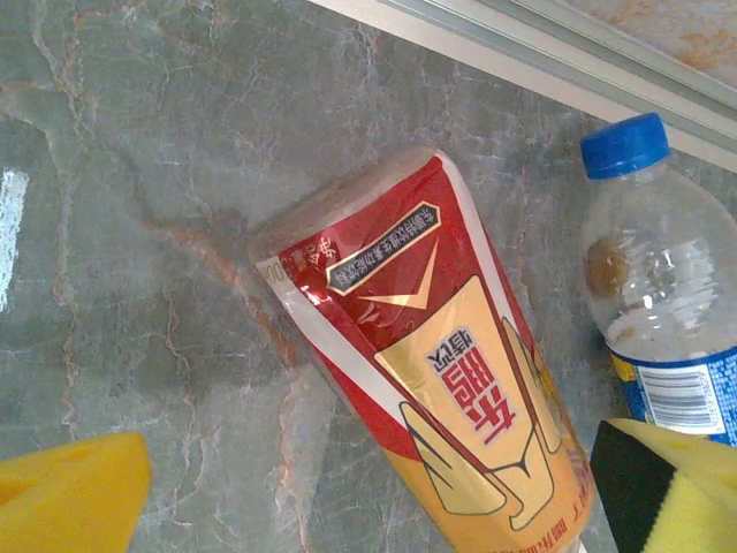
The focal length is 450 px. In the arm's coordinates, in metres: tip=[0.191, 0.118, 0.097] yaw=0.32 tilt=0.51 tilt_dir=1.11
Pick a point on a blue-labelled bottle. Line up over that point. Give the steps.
Blue-labelled bottle: pixel (659, 242)
Where the gripper would land: (285, 346)
Gap right in the picture: about 0.143 m
Gap up in the picture: about 0.039 m
Picture right, in the arm's axes = (cos(yaw), sin(yaw)) = (cos(0.32), sin(0.32)) = (0.949, 0.315)
Picture up, in the arm's axes = (-sin(yaw), cos(yaw)) = (-0.315, 0.949)
Move = gap right * picture right + gap up * picture up = 0.143 * (0.949, 0.315) + 0.039 * (-0.315, 0.949) = (0.123, 0.082) m
Target = tip + move = (0.191, 0.118) + (0.123, 0.082) = (0.314, 0.200) m
Length of the move = sqrt(0.123^2 + 0.082^2) = 0.148 m
Lined up before moving (within 0.02 m)? 0.148 >= 0.02, so no
